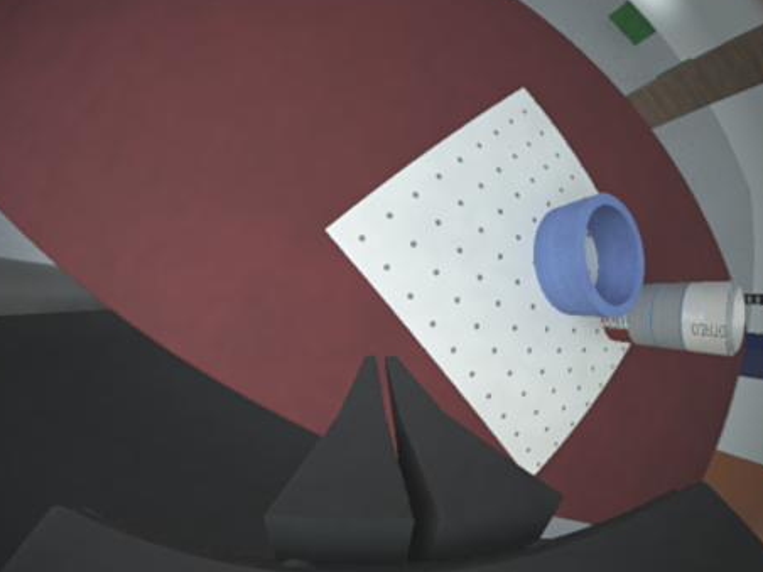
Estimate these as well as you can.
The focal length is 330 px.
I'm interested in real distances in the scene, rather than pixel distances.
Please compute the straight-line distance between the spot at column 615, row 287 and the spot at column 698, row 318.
Approximately 83 mm.
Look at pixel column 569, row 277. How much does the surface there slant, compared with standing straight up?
Approximately 0°.
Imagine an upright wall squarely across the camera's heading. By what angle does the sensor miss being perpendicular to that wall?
Approximately 14°.
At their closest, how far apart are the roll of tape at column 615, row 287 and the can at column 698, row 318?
Approximately 5 mm.
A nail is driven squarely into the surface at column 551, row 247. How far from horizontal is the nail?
Approximately 0°.
